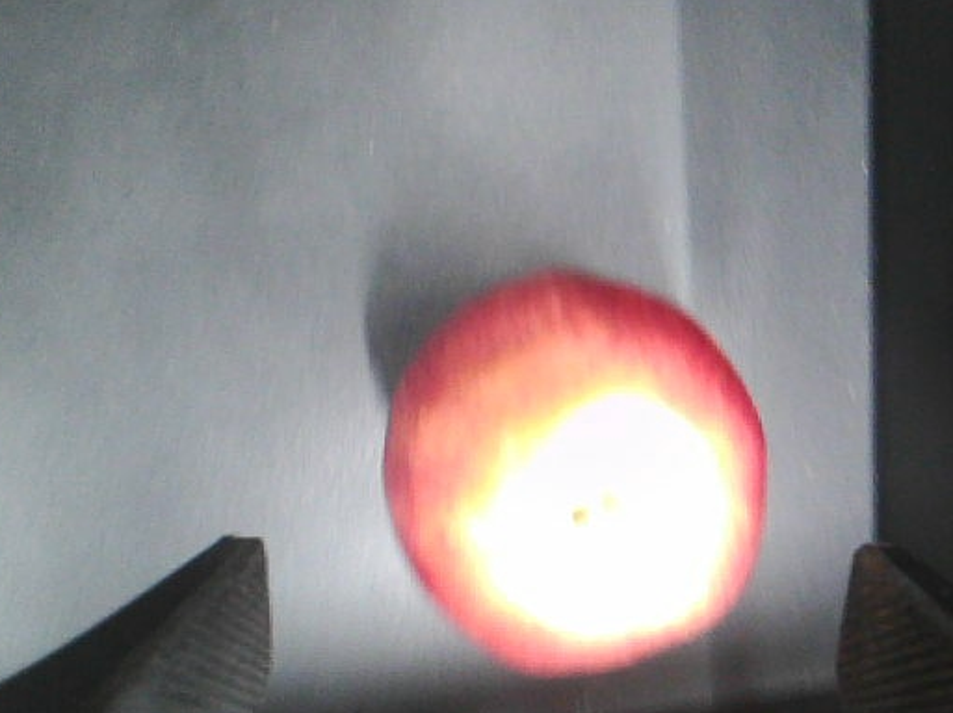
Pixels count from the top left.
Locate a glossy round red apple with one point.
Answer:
576,474
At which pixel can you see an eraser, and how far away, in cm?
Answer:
I can't answer that: there isn't an eraser in the photo.
